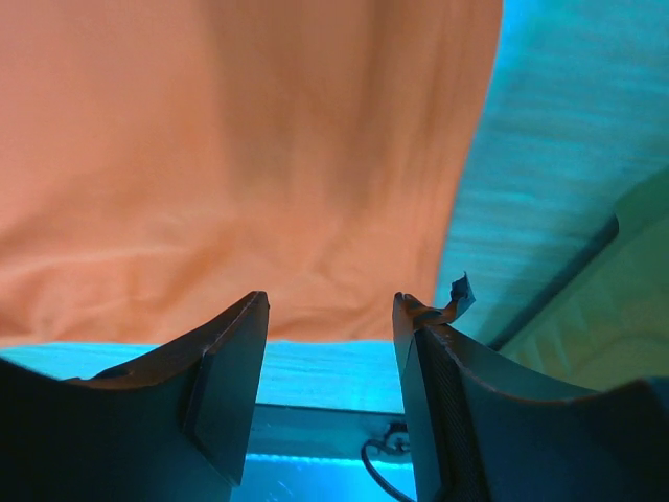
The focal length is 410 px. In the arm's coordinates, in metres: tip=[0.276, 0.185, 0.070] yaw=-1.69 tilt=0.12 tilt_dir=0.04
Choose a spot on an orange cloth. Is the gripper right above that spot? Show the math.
Orange cloth: at (203, 152)
Where the gripper would land: (332, 203)
Offset right in the image ≈ -0.055 m
Offset up in the image ≈ 0.027 m
Image right, in the arm's axes = (cos(yaw), sin(yaw)) = (cos(-1.69), sin(-1.69)) = (-0.119, -0.993)
Image up, in the arm's axes = (-sin(yaw), cos(yaw)) = (0.993, -0.119)
Move = offset right × image right + offset up × image up = -0.055 × (-0.119, -0.993) + 0.027 × (0.993, -0.119) = (0.033, 0.051) m
Target = tip + move = (0.276, 0.185) + (0.033, 0.051) = (0.309, 0.236) m
Distance to move = √(0.033² + 0.051²) = 0.061 m
Lined up (within 0.02 m)? 0.061 ≥ 0.02, so no
